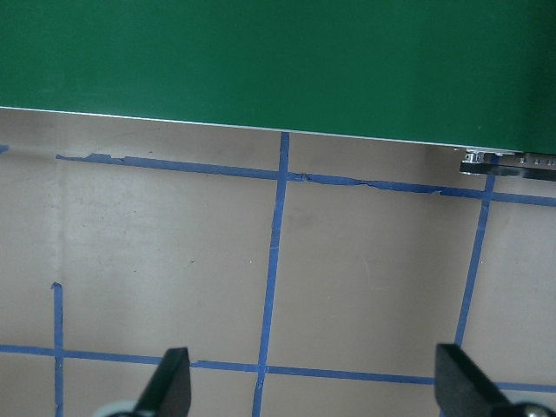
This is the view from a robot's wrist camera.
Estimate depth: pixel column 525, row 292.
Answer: Around 489 millimeters.
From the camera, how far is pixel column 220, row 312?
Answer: It's 484 millimeters away.
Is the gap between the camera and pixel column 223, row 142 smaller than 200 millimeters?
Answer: no
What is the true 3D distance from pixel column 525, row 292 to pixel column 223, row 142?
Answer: Roughly 402 millimeters in a straight line.
